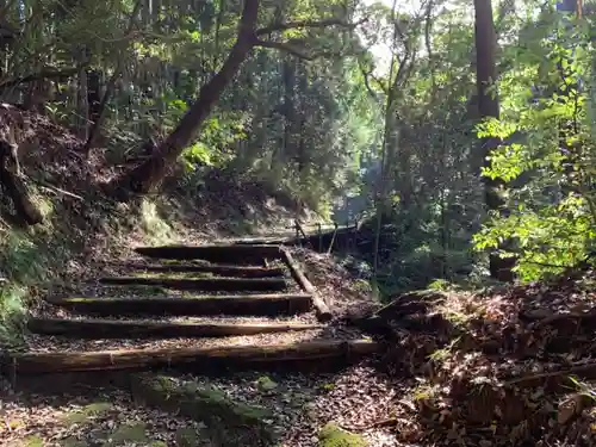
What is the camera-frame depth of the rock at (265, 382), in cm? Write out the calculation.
Edges: (257, 383), (277, 383)
Actual span parallel to the image plane ~ 17.1 cm
Span in pixels = 277 - 257 = 20 px
Focal length ~ 520 px
Distance = focal length * actual span / span in pixels = 520 * 17.1 / 20 = 444.6 cm
